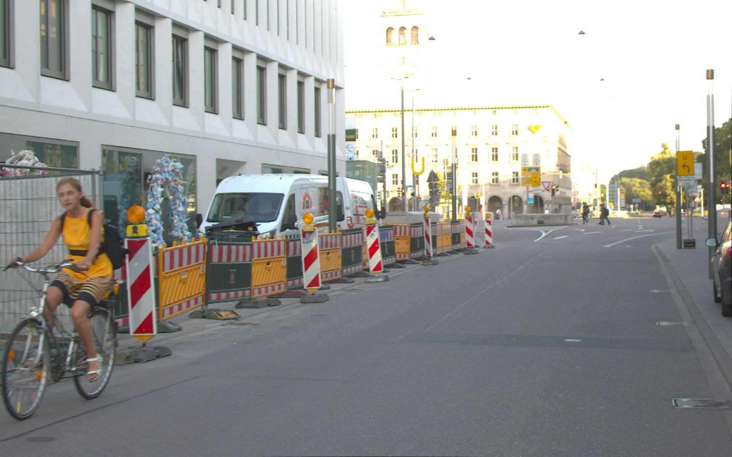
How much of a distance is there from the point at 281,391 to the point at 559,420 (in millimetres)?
2414

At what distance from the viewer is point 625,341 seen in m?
15.3

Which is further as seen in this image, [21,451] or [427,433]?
[427,433]

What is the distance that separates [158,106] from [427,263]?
824 centimetres

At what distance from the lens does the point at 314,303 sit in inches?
867

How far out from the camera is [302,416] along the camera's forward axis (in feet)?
31.2

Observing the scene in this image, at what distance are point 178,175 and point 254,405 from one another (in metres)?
23.3

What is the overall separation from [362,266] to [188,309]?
35.4 ft

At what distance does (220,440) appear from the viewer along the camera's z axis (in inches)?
331

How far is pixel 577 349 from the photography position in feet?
47.9

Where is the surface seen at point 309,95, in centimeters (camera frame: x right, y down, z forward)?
(-195, -461, 4696)

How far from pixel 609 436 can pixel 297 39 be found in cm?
3770

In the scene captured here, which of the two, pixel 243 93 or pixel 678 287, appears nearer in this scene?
pixel 678 287

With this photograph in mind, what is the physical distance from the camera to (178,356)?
14.0 m

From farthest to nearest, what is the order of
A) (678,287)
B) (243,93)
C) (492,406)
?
(243,93)
(678,287)
(492,406)

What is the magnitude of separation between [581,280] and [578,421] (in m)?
17.9

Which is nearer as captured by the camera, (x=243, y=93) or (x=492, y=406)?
(x=492, y=406)

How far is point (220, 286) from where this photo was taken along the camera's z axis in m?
19.1

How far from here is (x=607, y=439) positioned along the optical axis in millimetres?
8911

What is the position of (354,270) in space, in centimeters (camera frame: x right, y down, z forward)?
(-18, 99, 2760)

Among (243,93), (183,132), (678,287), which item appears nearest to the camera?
(678,287)

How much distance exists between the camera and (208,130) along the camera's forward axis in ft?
119

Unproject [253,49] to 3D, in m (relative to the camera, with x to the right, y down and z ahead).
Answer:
(-3.48, -5.48, 41.33)
